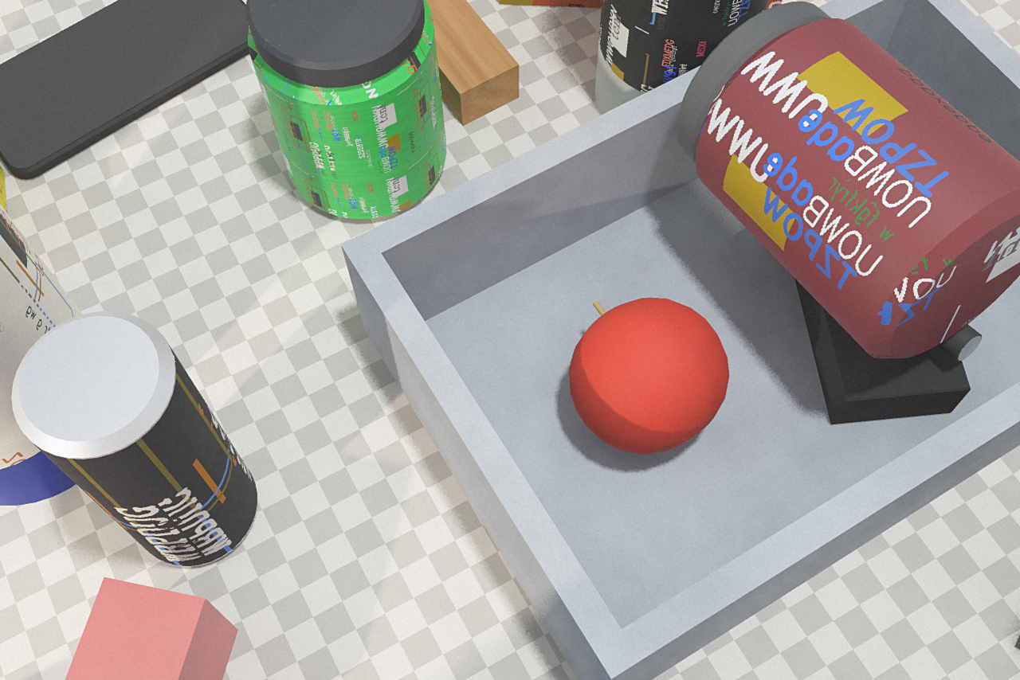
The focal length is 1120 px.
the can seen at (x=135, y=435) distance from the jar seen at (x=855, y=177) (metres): 0.26
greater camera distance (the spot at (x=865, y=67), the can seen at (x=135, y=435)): spot at (x=865, y=67)
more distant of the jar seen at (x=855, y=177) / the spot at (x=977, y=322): spot at (x=977, y=322)
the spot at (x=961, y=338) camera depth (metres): 0.45
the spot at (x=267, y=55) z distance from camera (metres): 0.46
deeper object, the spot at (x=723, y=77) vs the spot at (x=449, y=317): spot at (x=449, y=317)
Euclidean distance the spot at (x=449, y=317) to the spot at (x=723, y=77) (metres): 0.16
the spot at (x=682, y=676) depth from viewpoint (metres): 0.45
